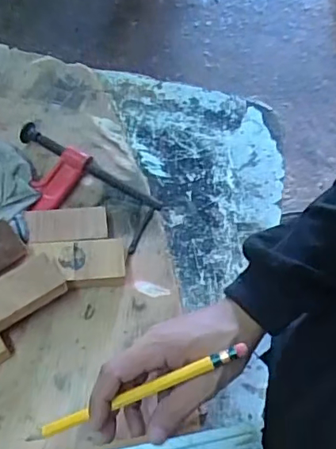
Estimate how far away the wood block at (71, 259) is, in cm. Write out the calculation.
Edges: (31, 251), (124, 245)
Real size ≈ 8.8 cm
Apparent size = √((124 − 31)² + (251 − 245)²) = 93 px
Focal length ≈ 510 px
Distance from the camera = focal length × real size / apparent size = 510 × 8.8 / 93 = 48.3 cm
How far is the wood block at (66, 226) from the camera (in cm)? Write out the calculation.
Edges: (27, 227), (107, 222)
Real size ≈ 7.8 cm
Apparent size = √((107 − 27)² + (227 − 222)²) = 80 px
Distance from the camera = focal length × real size / apparent size = 510 × 7.8 / 80 = 49.7 cm
